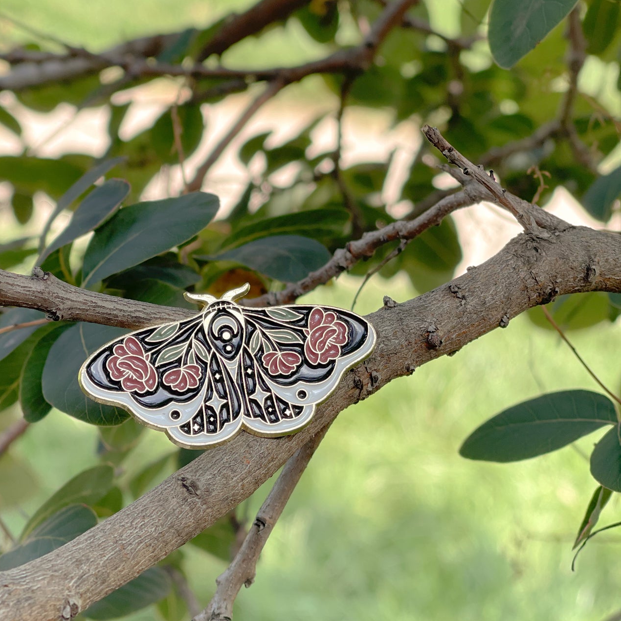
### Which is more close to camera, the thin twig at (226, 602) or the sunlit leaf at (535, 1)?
Closer: the thin twig

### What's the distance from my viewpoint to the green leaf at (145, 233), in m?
About 0.251 m from the camera.

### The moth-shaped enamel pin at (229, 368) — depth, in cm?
Roughly 22.4 cm from the viewpoint.

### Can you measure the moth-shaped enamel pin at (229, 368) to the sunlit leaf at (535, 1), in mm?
Roughly 96 mm.

